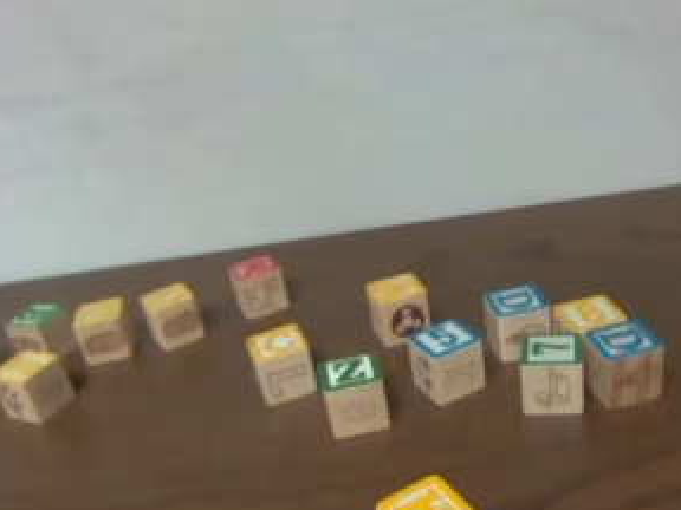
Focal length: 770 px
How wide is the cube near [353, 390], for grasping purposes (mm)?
29 mm

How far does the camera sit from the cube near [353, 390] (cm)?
38 cm

